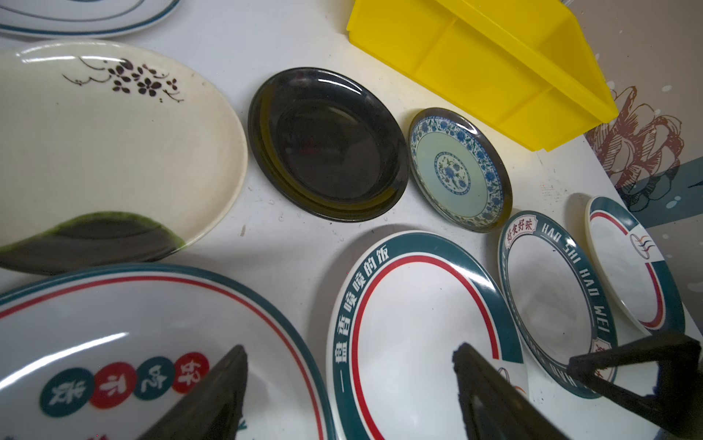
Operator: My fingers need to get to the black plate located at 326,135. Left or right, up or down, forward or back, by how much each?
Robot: left 0.020 metres; up 0.046 metres; forward 0.180 metres
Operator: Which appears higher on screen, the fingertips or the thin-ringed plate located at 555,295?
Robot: the thin-ringed plate located at 555,295
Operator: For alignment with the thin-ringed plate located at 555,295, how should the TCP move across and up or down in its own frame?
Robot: right 0.242 metres; down 0.120 metres
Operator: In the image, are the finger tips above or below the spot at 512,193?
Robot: below
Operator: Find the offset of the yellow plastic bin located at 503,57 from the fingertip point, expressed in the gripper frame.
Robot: right 0.182 metres; up 0.112 metres; forward 0.266 metres
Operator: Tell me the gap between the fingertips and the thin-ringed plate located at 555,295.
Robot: 0.311 metres
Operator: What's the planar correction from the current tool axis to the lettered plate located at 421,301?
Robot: right 0.064 metres; down 0.073 metres
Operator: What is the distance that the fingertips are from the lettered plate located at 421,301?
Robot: 0.139 metres
